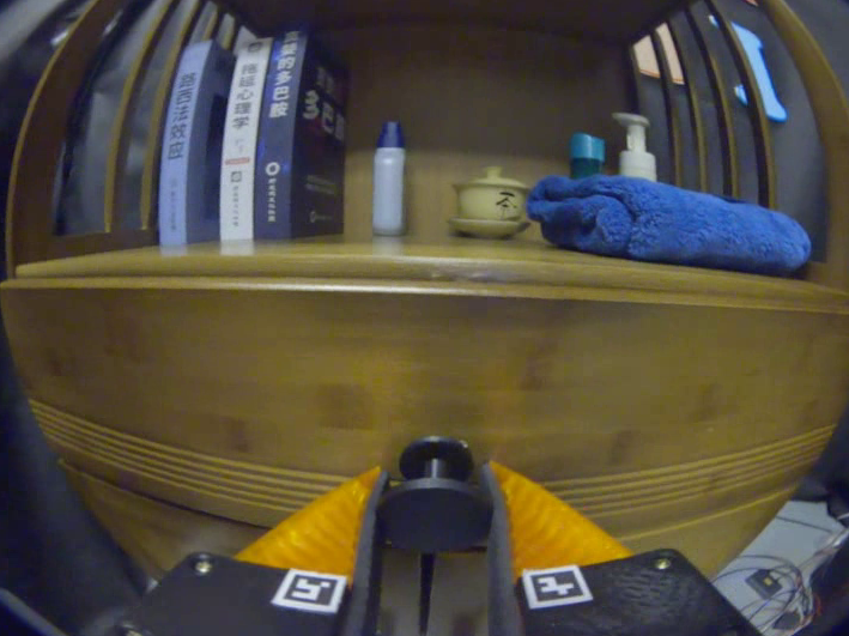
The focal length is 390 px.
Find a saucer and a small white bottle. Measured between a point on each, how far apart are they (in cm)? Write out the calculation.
Saucer: pixel (474, 226), depth ~ 36.2 cm
Small white bottle: pixel (389, 143), depth ~ 35.3 cm
Gap in the image plane ~ 13.2 cm
Depth gap = 36.2 - 35.3 = 0.9 cm
Distance = sqrt(gap in the image plane**2 + depth gap**2) = sqrt(13.2**2 + 0.9**2) = 13.2 cm
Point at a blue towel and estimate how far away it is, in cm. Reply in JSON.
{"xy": [624, 217], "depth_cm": 17.9}
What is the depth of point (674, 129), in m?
0.33
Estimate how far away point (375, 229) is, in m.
0.37
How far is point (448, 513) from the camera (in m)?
0.10
